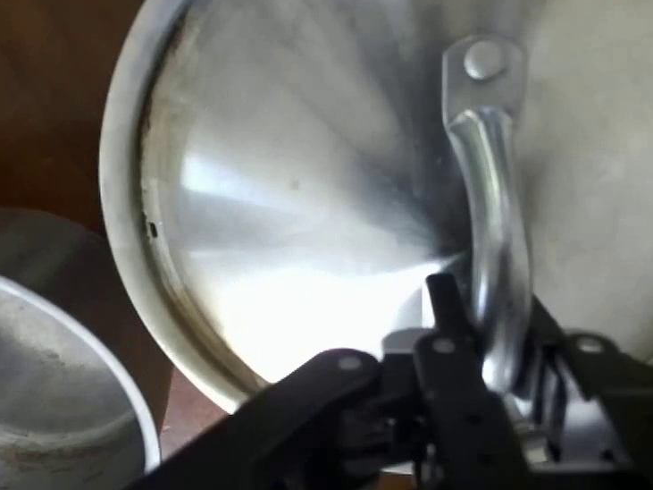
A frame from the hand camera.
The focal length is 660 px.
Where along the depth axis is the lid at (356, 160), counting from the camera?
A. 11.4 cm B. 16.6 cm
B
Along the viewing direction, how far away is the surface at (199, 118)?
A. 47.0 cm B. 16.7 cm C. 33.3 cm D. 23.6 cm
B
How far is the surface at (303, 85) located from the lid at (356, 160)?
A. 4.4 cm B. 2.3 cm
B
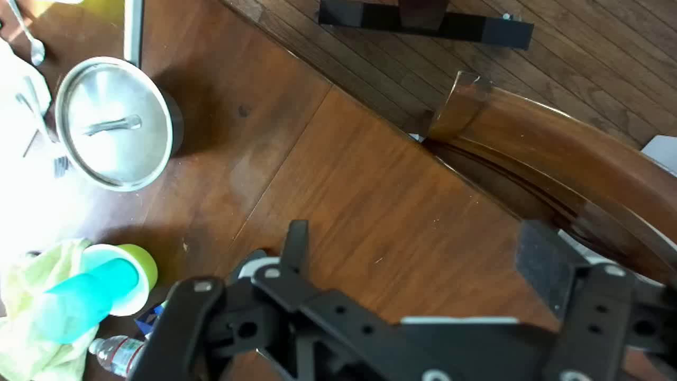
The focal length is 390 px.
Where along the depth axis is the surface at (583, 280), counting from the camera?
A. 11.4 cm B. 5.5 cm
A
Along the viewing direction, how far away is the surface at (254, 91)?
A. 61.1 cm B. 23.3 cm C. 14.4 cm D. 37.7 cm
A
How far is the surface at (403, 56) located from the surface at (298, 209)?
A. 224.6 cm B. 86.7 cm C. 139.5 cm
B
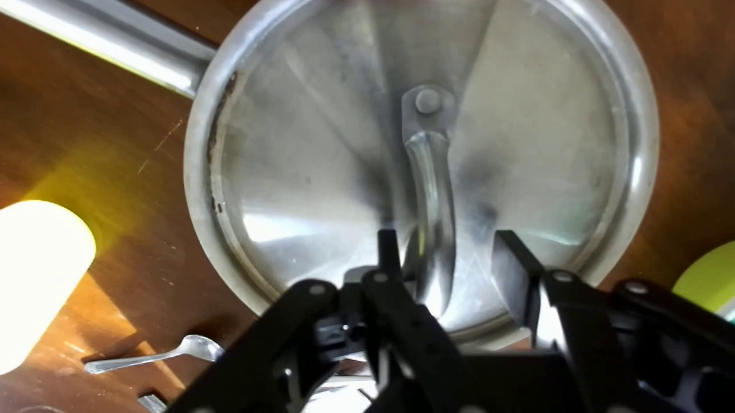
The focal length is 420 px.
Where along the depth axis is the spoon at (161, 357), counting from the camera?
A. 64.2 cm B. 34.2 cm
B
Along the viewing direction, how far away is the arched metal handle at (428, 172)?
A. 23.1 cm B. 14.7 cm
B
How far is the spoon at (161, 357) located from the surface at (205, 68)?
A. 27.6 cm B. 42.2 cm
A
